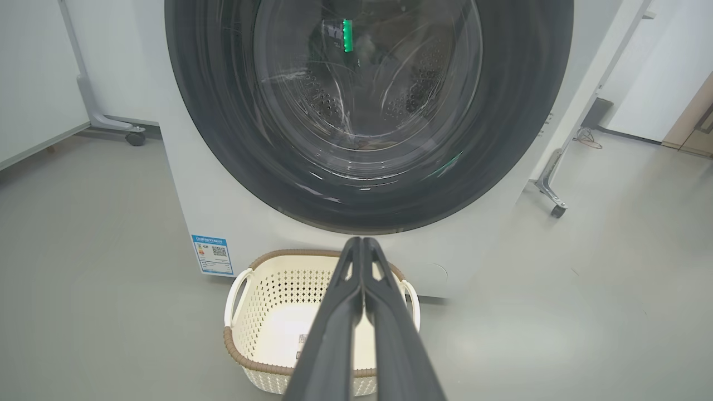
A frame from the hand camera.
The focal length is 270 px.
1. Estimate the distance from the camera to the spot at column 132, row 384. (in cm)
about 38.8 centimetres
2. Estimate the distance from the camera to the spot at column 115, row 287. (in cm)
about 47.6 centimetres
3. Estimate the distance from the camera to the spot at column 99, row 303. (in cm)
about 44.7 centimetres
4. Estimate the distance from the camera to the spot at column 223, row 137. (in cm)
about 37.5 centimetres
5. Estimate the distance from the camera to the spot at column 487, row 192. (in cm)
about 44.4 centimetres
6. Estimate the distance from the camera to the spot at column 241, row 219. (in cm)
about 49.4 centimetres
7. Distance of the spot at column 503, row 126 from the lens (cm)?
about 36.2 centimetres
